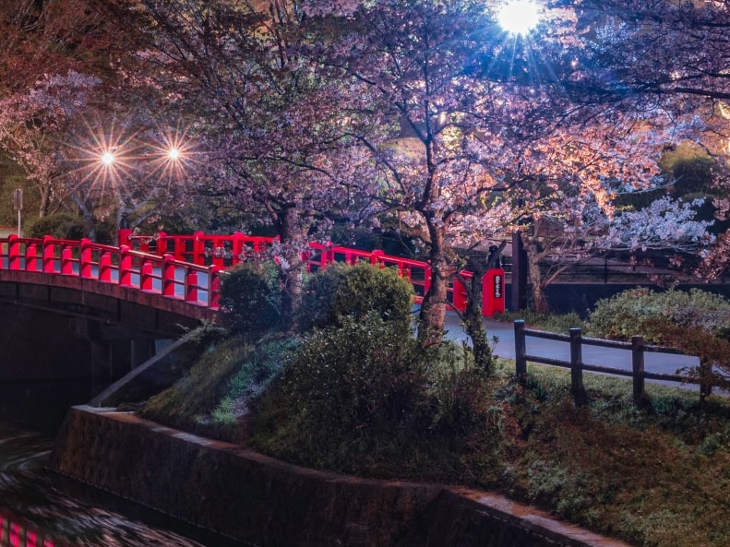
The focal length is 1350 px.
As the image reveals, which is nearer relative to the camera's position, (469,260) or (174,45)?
(174,45)

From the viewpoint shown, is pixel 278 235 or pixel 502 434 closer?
pixel 502 434

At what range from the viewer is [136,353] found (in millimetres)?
26145

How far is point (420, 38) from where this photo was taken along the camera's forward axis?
1692 cm

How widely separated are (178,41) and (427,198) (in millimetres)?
4694

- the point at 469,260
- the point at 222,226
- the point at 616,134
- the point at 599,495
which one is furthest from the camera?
the point at 222,226

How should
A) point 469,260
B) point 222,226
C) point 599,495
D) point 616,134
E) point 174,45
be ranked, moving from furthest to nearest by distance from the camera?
point 222,226 > point 469,260 > point 174,45 > point 616,134 > point 599,495

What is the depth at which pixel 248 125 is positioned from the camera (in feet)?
60.4

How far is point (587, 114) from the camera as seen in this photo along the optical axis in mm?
13505

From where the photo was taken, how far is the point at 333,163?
720 inches

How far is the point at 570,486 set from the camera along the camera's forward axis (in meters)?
13.2

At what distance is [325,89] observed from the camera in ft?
59.2

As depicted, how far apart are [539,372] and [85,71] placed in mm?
19551

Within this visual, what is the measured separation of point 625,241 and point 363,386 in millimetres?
10545

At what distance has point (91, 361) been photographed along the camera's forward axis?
28.5 meters

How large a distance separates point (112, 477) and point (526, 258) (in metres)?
8.47

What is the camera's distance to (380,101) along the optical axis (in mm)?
17896

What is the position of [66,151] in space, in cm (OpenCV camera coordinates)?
(-725, -298, 3227)

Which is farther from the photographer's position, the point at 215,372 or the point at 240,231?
the point at 240,231

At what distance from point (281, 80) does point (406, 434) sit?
5.59m

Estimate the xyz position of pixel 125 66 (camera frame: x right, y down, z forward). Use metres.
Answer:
(-4.55, -3.94, 25.29)

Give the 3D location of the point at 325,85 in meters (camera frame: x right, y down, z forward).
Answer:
(-0.54, -2.53, 18.21)

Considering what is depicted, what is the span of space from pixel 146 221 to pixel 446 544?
21542 millimetres
